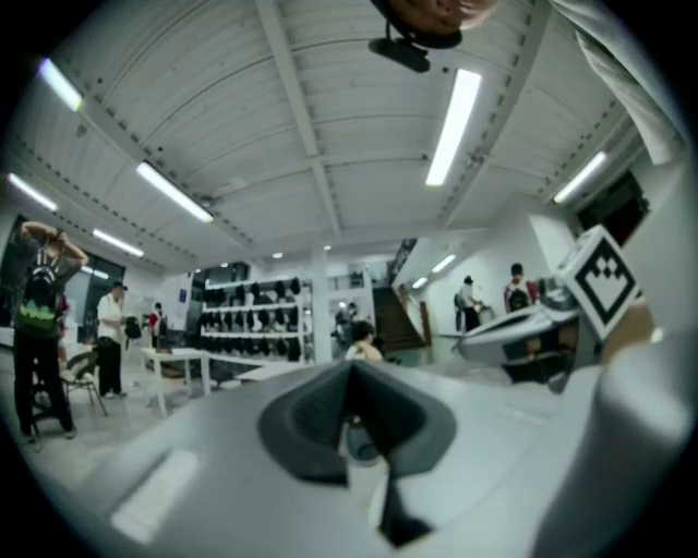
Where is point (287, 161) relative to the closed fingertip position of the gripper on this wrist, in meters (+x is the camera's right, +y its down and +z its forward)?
(-0.719, -1.397, 1.479)

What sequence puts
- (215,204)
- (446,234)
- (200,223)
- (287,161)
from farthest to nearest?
(446,234)
(200,223)
(215,204)
(287,161)

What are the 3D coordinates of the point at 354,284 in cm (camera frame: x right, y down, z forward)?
(21.0, 24.4, 615.6)

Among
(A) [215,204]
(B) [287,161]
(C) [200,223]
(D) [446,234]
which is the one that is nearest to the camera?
(B) [287,161]

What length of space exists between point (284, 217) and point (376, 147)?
5.780 feet

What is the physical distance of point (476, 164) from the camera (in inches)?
51.34

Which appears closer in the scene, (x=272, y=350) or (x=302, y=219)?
(x=272, y=350)

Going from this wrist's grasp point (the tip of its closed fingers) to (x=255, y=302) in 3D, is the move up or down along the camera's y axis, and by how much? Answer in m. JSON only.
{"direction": "down", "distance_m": 0.304}

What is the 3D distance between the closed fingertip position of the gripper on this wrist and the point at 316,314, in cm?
259.0

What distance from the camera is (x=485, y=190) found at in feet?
6.789

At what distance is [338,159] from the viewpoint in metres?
1.646

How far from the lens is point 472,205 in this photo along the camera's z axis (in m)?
2.473

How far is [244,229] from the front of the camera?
8.696 feet

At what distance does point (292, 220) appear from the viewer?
263.9cm

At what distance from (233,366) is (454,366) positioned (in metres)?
3.845

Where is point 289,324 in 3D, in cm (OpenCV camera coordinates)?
(-82.9, 63.6, 216.1)

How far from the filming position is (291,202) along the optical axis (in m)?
2.224

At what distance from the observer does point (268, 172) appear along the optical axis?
1.668m

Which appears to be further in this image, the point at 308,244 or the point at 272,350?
the point at 308,244

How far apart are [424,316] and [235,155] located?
5.164 meters

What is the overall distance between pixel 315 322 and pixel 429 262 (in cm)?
416.6

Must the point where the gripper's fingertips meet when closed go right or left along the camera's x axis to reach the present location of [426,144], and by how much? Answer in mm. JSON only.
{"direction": "right", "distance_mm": 875}

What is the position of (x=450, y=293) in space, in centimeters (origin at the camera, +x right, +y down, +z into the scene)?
(342.6, 51.4, 502.7)

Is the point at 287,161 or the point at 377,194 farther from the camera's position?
the point at 377,194

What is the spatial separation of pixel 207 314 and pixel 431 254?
549.5cm

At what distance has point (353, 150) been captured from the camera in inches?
61.50

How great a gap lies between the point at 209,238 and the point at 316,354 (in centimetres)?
303.5
